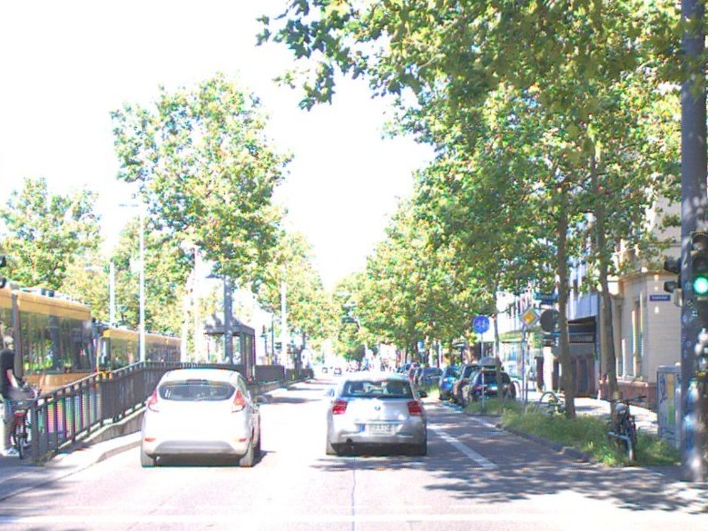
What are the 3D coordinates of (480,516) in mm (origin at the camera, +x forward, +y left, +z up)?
(15246, -1327, -2507)

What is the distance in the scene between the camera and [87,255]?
80.8 meters

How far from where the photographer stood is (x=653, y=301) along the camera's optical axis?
164 feet

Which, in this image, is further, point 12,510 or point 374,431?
point 374,431

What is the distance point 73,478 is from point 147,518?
6160mm

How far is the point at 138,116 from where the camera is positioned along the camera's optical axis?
163 ft

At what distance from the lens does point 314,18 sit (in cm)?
1347

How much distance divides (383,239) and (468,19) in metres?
61.4

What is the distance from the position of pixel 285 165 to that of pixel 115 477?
28784mm

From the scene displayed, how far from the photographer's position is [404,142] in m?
32.6

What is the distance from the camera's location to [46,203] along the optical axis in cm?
8109

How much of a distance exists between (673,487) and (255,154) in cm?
3160

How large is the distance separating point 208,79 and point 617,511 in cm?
3657

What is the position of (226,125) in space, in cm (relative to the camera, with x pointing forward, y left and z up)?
(4945, 417, 438)

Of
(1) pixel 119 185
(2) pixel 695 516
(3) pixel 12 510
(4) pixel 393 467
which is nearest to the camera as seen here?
(2) pixel 695 516

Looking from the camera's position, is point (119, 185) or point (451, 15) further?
point (119, 185)

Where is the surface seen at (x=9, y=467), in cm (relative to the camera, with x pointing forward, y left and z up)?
(2262, 517, -292)

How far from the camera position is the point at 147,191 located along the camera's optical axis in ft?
168

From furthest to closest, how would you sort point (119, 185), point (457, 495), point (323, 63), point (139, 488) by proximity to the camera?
point (119, 185) → point (139, 488) → point (457, 495) → point (323, 63)

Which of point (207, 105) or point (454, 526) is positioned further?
point (207, 105)

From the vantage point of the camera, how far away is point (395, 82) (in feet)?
46.6

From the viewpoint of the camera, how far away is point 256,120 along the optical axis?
50936 millimetres

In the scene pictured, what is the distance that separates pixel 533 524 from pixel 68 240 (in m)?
68.5
